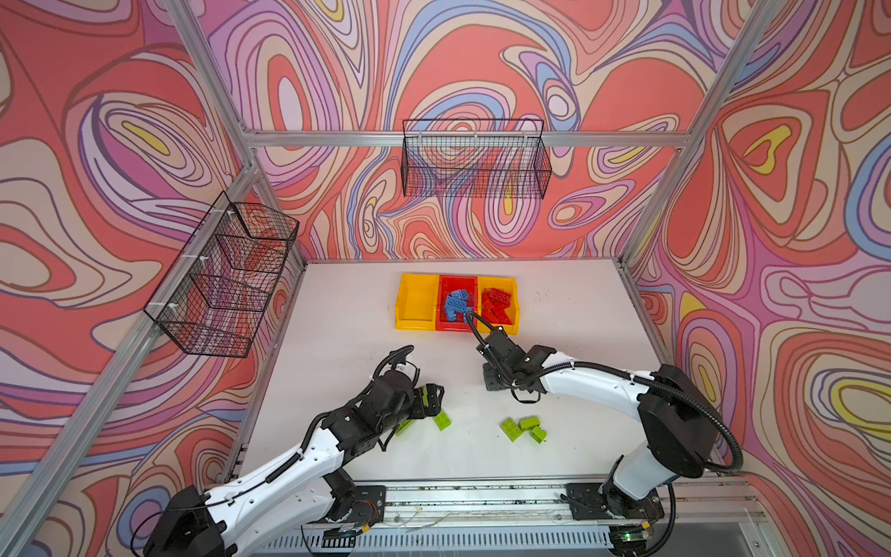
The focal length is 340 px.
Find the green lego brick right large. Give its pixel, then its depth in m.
(509, 427), 0.844 m
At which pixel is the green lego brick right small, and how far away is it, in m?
(525, 423), 0.847 m
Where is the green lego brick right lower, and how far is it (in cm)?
(538, 433), 82.2 cm
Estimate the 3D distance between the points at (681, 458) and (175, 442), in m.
0.906
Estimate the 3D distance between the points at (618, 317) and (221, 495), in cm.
108.6
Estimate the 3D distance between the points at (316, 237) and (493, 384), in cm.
81.3
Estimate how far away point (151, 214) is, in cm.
64.5
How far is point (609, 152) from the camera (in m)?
0.990
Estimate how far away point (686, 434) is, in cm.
44.7
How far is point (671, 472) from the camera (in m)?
0.482
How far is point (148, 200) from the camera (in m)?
0.643
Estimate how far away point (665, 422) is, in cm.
44.2
